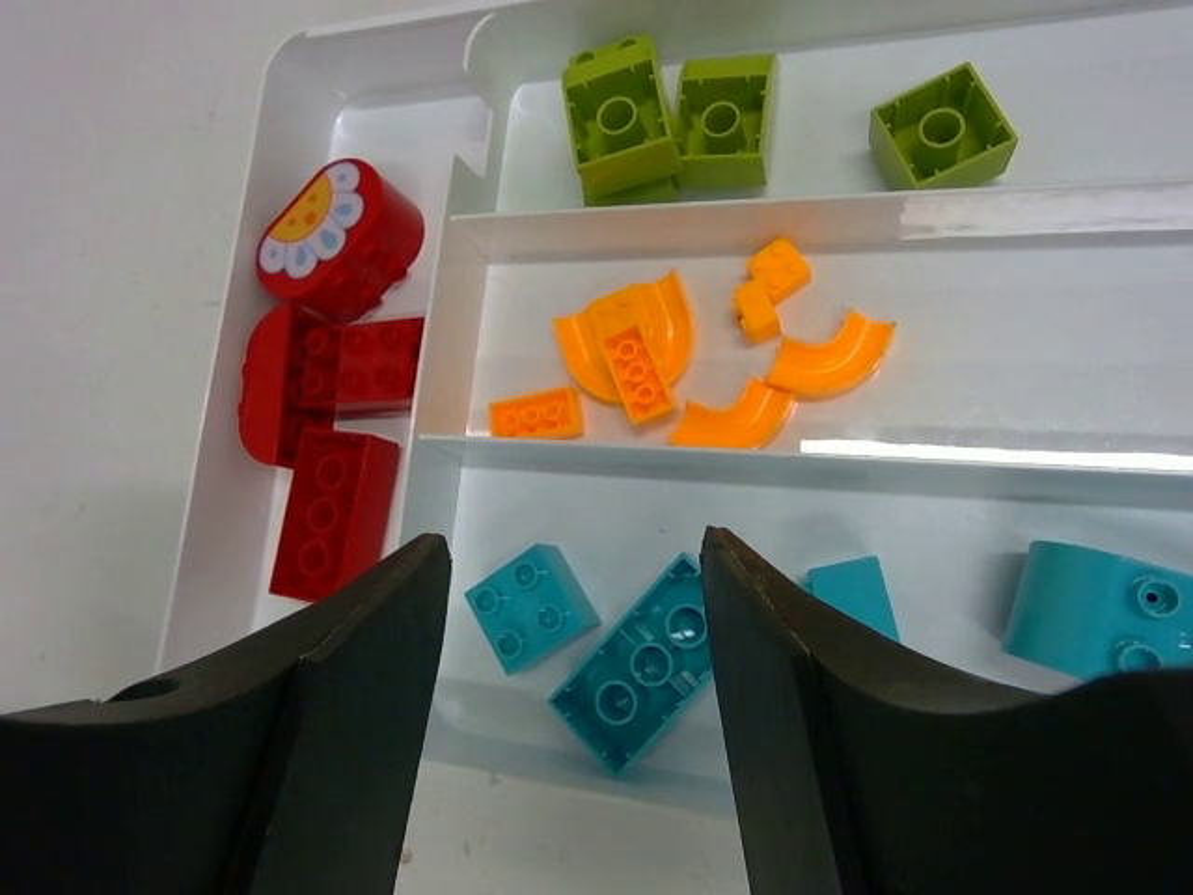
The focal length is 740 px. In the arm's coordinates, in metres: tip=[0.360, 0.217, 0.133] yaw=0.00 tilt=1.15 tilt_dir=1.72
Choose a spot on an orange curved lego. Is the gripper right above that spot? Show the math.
Orange curved lego: pixel (830, 368)
Going straight down, the gripper lands at: (666, 578)
Offset right in the image ≈ 0.052 m
Offset up in the image ≈ 0.066 m
Image right, in the arm's axes = (cos(yaw), sin(yaw)) = (cos(0.00), sin(0.00)) = (1.000, 0.000)
Image up, in the arm's axes = (-sin(yaw), cos(yaw)) = (0.000, 1.000)
Move = offset right × image right + offset up × image up = 0.052 × (1.000, 0.000) + 0.066 × (0.000, 1.000) = (0.052, 0.066) m
Goal = tip + move = (0.360, 0.217) + (0.052, 0.066) = (0.412, 0.283) m
Distance to move = √(0.052² + 0.066²) = 0.084 m
Lined up (within 0.02 m)? 0.084 ≥ 0.02, so no
